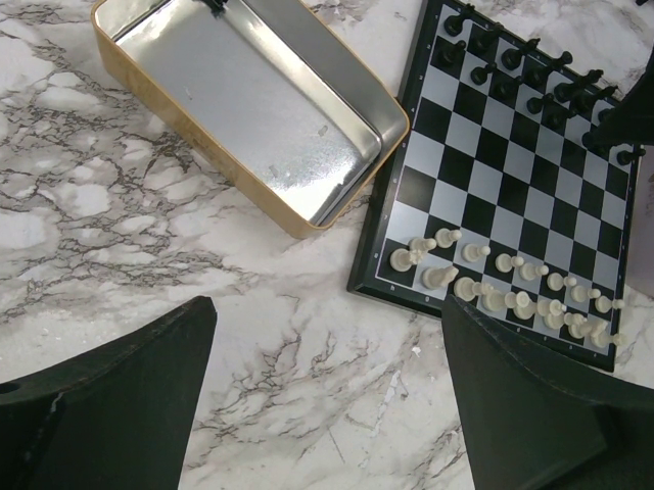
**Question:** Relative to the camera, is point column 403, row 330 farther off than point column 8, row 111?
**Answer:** yes

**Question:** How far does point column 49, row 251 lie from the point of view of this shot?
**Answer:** about 0.283 m

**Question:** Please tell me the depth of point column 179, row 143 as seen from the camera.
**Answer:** about 0.317 m

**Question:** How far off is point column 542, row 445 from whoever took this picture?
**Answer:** about 0.073 m

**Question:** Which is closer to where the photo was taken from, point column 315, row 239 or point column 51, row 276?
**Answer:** point column 51, row 276

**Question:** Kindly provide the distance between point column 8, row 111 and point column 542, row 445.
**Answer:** about 0.339 m

